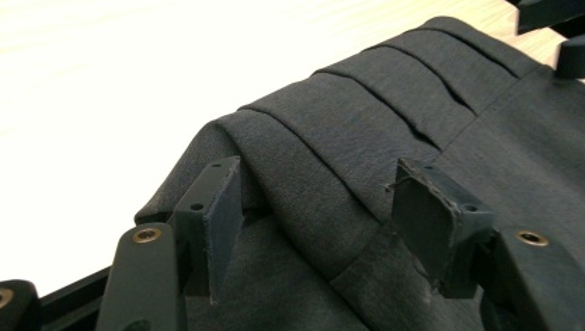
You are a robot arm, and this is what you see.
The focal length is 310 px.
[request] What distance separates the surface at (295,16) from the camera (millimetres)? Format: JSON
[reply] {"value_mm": 267}
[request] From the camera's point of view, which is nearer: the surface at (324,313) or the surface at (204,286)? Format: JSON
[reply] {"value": "surface at (204,286)"}
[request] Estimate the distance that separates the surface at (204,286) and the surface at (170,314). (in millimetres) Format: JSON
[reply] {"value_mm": 25}
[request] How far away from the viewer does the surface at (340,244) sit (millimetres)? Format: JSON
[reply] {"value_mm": 109}
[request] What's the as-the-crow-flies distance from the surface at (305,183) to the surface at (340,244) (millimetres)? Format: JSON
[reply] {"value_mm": 27}
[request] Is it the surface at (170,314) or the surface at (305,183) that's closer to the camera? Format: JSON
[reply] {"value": "surface at (170,314)"}
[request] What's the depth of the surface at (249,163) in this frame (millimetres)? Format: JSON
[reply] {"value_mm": 122}
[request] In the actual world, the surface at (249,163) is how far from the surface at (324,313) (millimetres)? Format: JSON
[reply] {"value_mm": 61}
